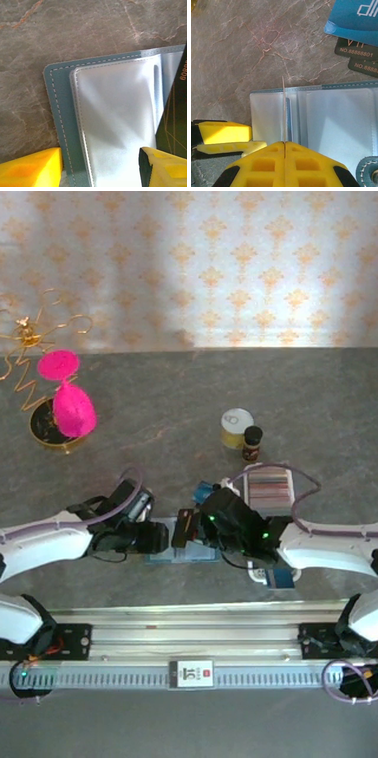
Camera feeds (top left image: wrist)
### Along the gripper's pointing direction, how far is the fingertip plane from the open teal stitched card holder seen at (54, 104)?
6mm

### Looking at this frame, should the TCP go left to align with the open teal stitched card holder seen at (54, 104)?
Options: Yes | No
Yes

